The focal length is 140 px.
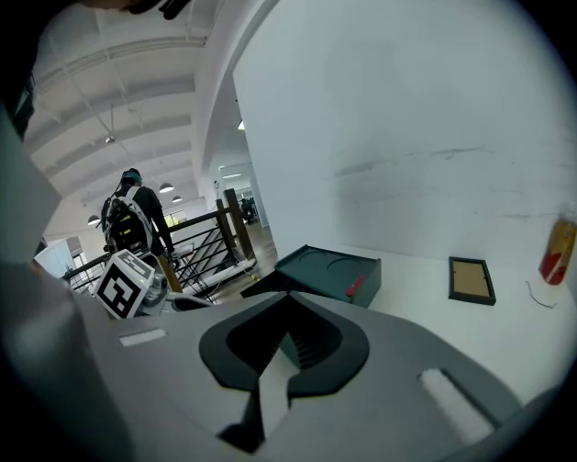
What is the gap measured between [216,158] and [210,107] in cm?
256.0

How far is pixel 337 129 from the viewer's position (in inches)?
14.97

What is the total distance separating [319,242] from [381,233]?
299 millimetres

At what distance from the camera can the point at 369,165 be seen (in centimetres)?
35.6

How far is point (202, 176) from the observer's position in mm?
3494

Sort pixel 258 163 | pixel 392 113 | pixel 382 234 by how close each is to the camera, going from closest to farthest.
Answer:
pixel 392 113, pixel 382 234, pixel 258 163

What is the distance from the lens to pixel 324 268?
1.065ft

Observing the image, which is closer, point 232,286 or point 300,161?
point 300,161

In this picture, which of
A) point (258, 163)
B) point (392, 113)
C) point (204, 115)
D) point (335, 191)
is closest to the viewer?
point (392, 113)

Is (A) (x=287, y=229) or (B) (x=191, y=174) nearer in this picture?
(A) (x=287, y=229)

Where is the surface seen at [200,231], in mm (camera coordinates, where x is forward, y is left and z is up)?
(2005, 1404, -23)

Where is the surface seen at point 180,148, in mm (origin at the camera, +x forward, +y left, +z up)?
(3328, 3449, 2582)

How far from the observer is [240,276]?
2007 millimetres

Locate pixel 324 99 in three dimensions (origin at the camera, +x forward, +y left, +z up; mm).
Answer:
(358, -122, 453)

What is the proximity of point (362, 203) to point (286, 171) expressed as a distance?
0.406 meters

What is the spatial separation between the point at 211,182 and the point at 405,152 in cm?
412.3

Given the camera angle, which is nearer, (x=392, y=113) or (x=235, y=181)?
(x=392, y=113)

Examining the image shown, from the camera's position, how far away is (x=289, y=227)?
2.694 ft

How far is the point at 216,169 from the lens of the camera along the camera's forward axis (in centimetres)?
350.0

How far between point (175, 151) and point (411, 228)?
18.114 feet

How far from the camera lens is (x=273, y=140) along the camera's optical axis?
2.113 feet

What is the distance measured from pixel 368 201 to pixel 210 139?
94.09 inches

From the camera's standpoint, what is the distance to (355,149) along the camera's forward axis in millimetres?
368
